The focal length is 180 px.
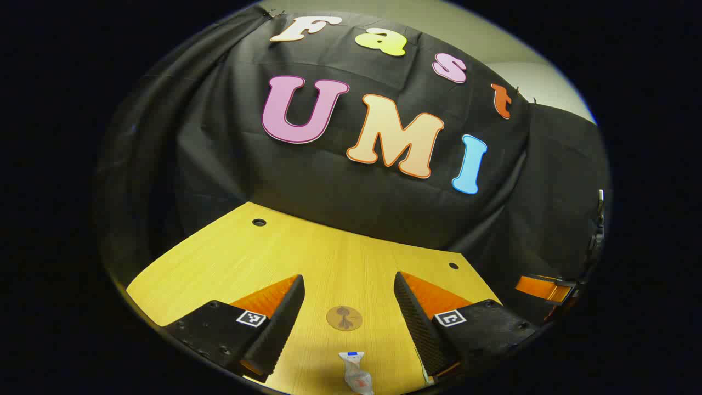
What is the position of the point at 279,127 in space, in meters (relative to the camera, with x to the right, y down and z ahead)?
(-0.261, -0.309, 0.545)

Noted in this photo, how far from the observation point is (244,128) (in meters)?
0.532

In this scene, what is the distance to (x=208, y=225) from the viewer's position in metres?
0.428

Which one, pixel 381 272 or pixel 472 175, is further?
pixel 472 175

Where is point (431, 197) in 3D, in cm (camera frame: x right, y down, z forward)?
(32.9, -2.3, 66.6)

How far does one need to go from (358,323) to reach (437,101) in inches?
33.93

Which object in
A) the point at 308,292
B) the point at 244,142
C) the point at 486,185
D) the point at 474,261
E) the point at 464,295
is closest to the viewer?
the point at 308,292

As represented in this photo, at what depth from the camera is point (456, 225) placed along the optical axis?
71.5 cm

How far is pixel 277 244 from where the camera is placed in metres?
0.494

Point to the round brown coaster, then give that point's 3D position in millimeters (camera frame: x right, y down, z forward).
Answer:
[344, 318], at (-15, 290, 309)

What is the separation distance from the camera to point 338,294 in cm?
38.0

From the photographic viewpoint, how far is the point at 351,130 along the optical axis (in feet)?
1.862

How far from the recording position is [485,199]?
659 millimetres

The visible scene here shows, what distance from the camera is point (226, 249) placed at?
14.97 inches

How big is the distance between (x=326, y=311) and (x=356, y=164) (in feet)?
1.737

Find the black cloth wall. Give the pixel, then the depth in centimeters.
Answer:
(219, 153), 54.0 centimeters

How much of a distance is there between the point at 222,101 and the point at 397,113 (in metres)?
0.699

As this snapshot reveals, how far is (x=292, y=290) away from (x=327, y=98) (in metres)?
0.629

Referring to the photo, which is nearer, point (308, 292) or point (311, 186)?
point (308, 292)

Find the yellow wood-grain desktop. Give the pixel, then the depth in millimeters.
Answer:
[230,263], 343 millimeters

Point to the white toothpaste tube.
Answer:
(356, 373)
